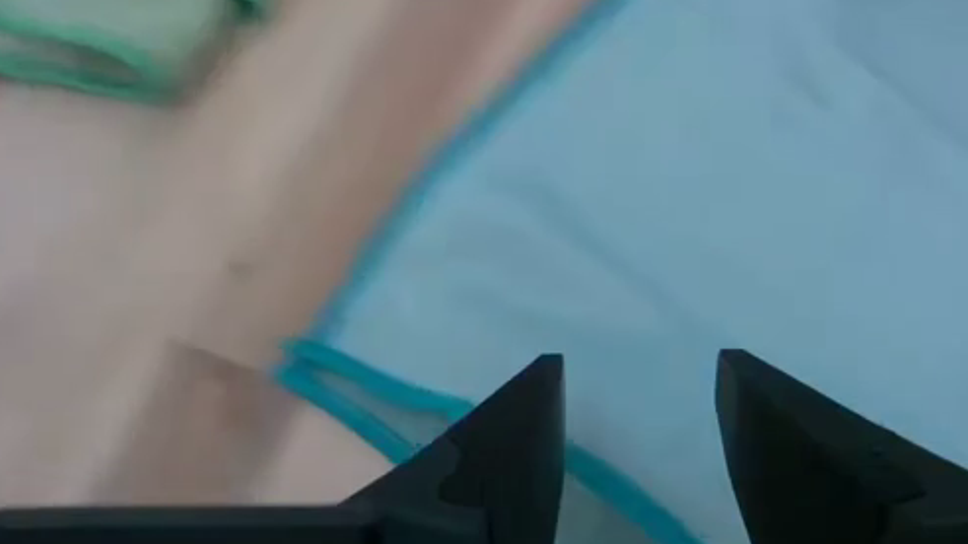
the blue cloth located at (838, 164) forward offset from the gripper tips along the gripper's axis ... 10 centimeters.
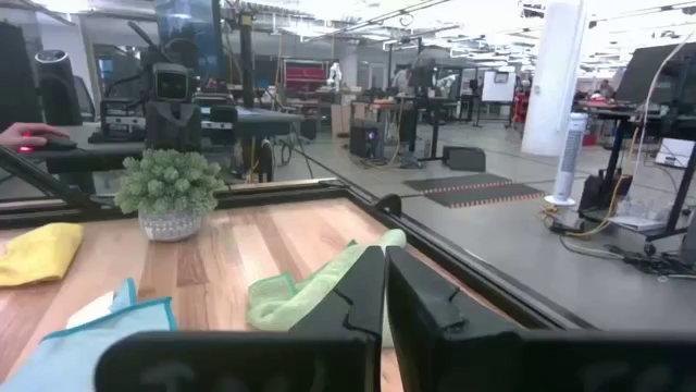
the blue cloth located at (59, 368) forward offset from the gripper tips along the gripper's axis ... 14 centimeters.
